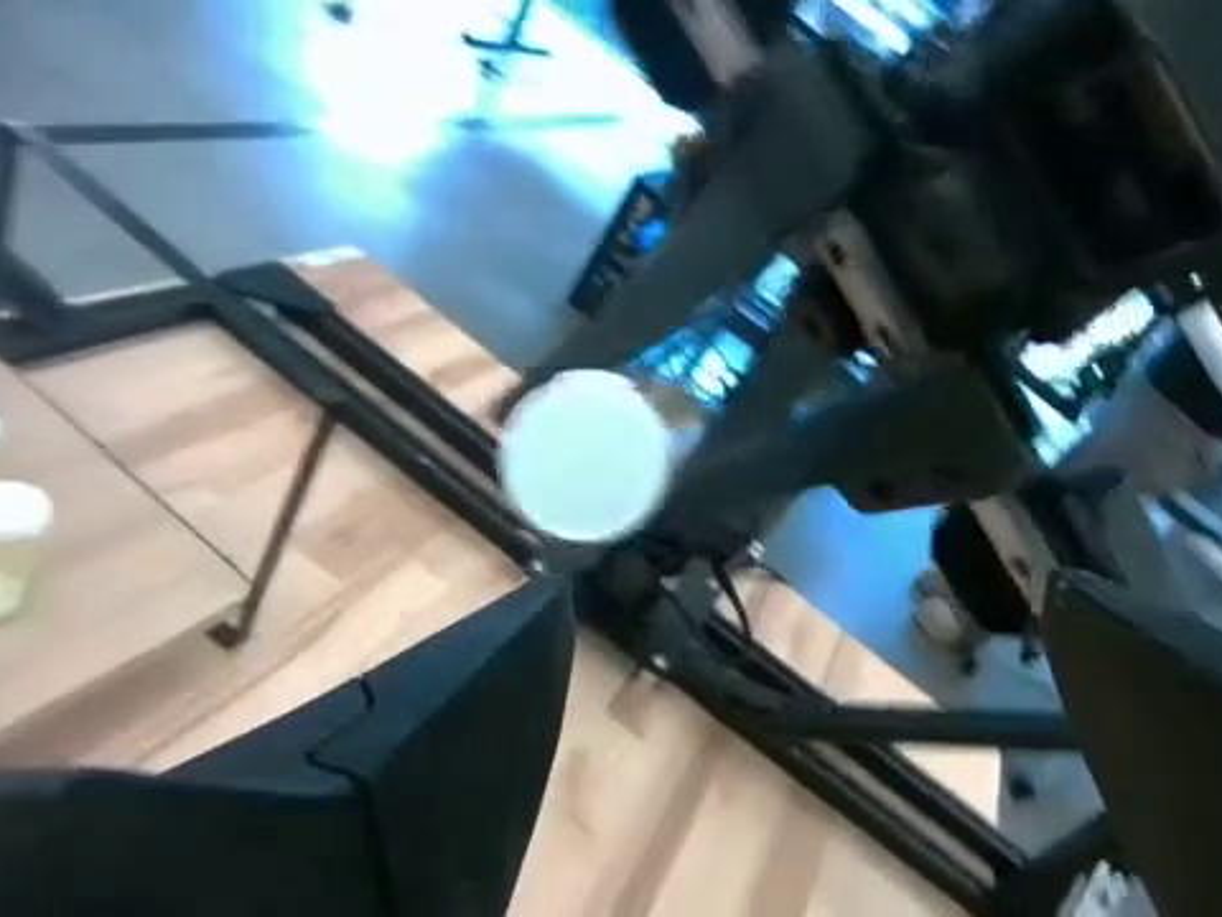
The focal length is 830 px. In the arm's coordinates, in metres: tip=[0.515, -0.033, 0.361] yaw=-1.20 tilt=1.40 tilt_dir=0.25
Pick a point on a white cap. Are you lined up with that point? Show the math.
White cap: at (586, 459)
Going straight down, the gripper lands: below the image
Error right in the image ≈ -0.031 m
Error up in the image ≈ 0.027 m
Image right, in the arm's axes = (cos(yaw), sin(yaw)) = (cos(-1.20), sin(-1.20)) = (0.362, -0.932)
Image up, in the arm's axes = (-sin(yaw), cos(yaw)) = (0.932, 0.362)
Move = error right · image right + error up · image up = -0.031 · (0.362, -0.932) + 0.027 · (0.932, 0.362) = (0.014, 0.039) m
Target = tip + move = (0.515, -0.033) + (0.014, 0.039) = (0.529, 0.006) m
Length of the move = √(0.014² + 0.039²) = 0.041 m
Lined up (within 0.02 m)? 0.041 ≥ 0.02, so no
